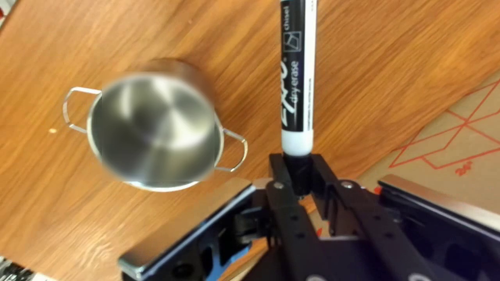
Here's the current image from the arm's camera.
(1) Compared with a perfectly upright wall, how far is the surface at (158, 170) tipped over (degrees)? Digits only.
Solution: 0
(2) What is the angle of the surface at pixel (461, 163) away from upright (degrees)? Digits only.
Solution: 5
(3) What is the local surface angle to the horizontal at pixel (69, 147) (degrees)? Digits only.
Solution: 0
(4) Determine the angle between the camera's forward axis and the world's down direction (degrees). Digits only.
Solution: 27
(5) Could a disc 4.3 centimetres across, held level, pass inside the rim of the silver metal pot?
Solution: yes
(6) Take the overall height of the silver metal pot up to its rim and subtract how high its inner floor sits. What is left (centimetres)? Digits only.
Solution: 6.8
